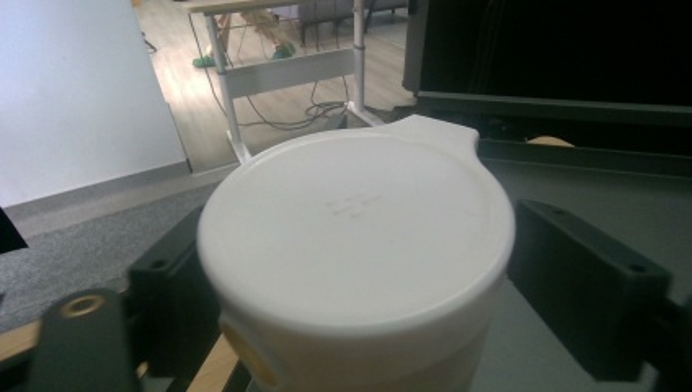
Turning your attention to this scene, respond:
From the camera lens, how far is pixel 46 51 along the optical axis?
127.7cm

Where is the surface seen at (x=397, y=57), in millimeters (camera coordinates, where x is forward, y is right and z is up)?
(3046, 441, 1192)

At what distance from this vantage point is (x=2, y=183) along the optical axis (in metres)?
1.378

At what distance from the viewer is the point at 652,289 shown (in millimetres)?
64

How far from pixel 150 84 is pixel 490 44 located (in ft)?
4.442

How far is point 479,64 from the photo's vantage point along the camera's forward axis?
3.691ft

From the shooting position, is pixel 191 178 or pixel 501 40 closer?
pixel 501 40

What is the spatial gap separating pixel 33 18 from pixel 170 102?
1270mm

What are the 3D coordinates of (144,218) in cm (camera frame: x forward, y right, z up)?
(150.4, -86.0, -9.2)

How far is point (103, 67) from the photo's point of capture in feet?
4.573

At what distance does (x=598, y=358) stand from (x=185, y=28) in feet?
14.699

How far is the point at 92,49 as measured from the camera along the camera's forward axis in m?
1.346

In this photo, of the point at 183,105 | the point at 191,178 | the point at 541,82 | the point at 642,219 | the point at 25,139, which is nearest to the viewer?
the point at 642,219

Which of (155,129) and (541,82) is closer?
(541,82)

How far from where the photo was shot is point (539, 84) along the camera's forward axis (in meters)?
1.033

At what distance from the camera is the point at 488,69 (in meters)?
1.110

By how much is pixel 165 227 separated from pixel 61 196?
1.647ft
